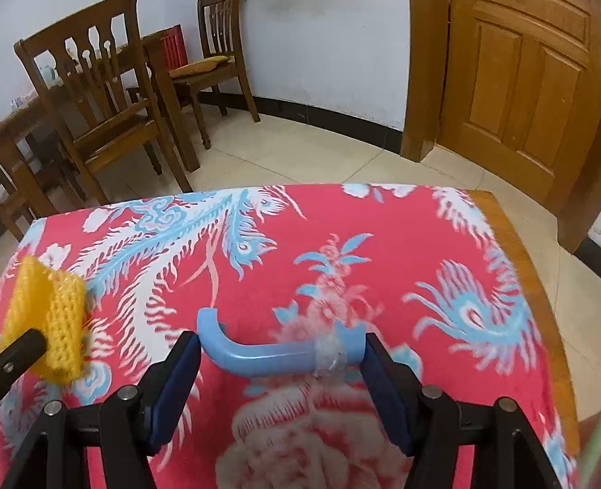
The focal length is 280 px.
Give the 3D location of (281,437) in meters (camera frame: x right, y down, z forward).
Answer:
(-0.008, 0.094, 0.113)

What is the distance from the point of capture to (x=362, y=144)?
135.3 centimetres

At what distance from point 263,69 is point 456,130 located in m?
1.133

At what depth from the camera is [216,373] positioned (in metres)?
0.137

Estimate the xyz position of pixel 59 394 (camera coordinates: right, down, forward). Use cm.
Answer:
(-16.6, 10.2, 11.9)

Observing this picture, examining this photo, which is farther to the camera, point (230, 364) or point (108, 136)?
point (108, 136)

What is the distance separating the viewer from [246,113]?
1760 millimetres

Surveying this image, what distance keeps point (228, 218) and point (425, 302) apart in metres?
0.159

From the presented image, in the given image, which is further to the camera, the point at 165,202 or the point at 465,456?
the point at 165,202

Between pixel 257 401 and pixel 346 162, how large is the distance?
124.4 centimetres

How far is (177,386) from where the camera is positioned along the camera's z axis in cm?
7.5

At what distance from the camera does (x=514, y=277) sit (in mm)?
161

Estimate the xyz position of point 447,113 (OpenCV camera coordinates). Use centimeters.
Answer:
(74.8, -66.7, 116.9)

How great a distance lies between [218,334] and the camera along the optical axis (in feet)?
0.355

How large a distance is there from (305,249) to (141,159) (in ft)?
5.771

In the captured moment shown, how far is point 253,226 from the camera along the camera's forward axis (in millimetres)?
212

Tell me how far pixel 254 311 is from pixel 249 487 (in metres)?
0.102

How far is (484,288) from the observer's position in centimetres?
16.1

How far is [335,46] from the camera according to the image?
3.574 ft

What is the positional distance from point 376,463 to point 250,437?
2.51 inches

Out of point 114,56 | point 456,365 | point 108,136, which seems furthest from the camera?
point 108,136

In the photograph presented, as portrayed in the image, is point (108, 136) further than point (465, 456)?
Yes

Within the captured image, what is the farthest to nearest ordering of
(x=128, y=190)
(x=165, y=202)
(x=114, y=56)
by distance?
(x=128, y=190) > (x=114, y=56) > (x=165, y=202)
